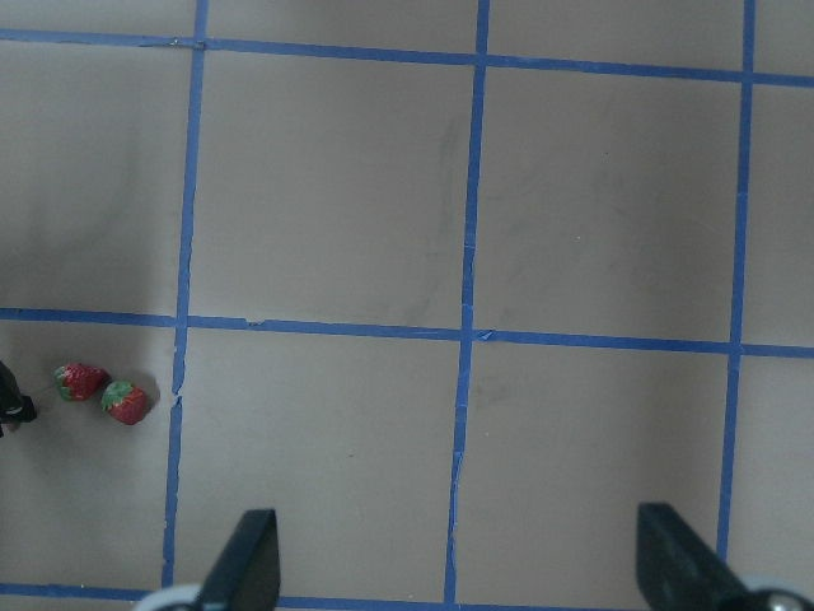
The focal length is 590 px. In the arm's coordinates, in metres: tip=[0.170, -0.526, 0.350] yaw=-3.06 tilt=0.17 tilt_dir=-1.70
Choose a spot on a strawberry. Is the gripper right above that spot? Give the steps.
Strawberry: pixel (80, 381)
Going straight down, the gripper lands at: (414, 398)
Offset right in the picture ≈ -0.273 m
Offset up in the picture ≈ 0.023 m
Picture right, in the arm's axes = (cos(yaw), sin(yaw)) = (cos(-3.06), sin(-3.06)) = (-0.997, -0.082)
Picture up, in the arm's axes = (-sin(yaw), cos(yaw)) = (0.082, -0.997)
Move = offset right × picture right + offset up × picture up = -0.273 × (-0.997, -0.082) + 0.023 × (0.082, -0.997) = (0.274, -0.001) m
Goal = tip + move = (0.170, -0.526) + (0.274, -0.001) = (0.444, -0.527) m
Distance to move = √(0.274² + (-0.001)²) = 0.274 m
Lined up (within 0.02 m)? 0.274 ≥ 0.02, so no
